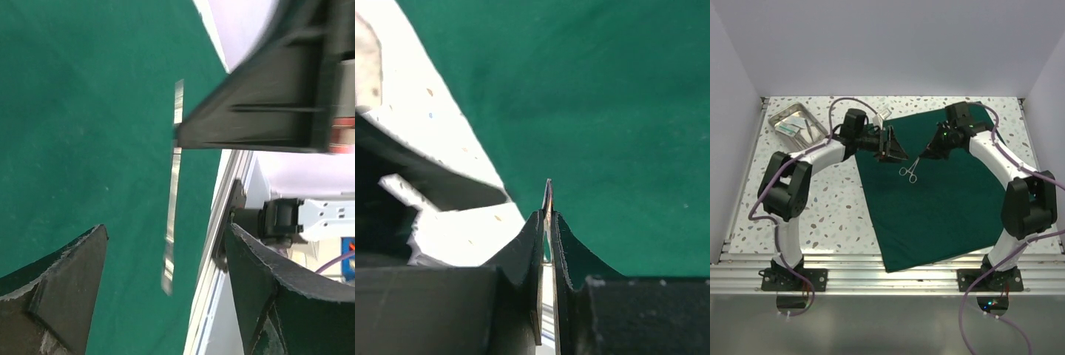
* **distance the spot at [657, 169] to the drape near [640, 111]:** 2.0 inches
* **the drape near [640, 111] distance from viewpoint:** 8.9 inches
* **distance between the spot at [518, 117] and the spot at [525, 216]:** 5.5 inches
* **estimated 3D distance, the spot at [708, 58] to the spot at [520, 29]:** 6.2 inches
* **foreground pick, the spot at [534, 44] vs the spot at [518, 117]:** the spot at [534, 44]
